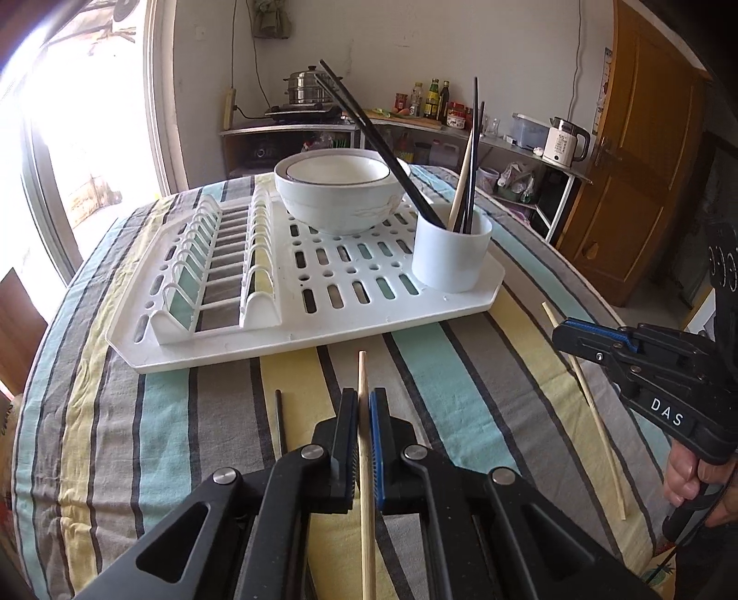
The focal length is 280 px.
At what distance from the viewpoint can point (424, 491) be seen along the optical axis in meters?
0.068

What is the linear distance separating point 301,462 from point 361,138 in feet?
4.348

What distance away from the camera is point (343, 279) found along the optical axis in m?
0.259

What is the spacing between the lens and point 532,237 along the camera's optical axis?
37.8 cm

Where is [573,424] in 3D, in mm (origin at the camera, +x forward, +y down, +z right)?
(175, 83, 169)

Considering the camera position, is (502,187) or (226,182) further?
(502,187)

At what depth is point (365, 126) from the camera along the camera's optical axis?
0.183 m

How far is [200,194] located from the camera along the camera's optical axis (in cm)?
41.3

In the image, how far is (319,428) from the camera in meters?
0.096

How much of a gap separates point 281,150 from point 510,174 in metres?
1.242

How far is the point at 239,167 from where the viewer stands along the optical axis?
4.285 feet

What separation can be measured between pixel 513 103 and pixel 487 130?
277 millimetres

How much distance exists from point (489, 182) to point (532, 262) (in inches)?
51.28

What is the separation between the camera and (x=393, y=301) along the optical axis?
0.784 feet

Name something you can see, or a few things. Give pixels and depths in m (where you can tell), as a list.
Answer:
- black chopstick [279,420]: 0.168 m
- wooden chopstick [365,443]
- white drying rack [323,333]: 0.209 m

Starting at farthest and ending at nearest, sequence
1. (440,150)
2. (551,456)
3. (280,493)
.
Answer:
(440,150), (551,456), (280,493)

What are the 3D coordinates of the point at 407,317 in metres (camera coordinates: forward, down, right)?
(0.224, -0.005, 0.034)

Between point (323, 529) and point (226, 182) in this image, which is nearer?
point (323, 529)
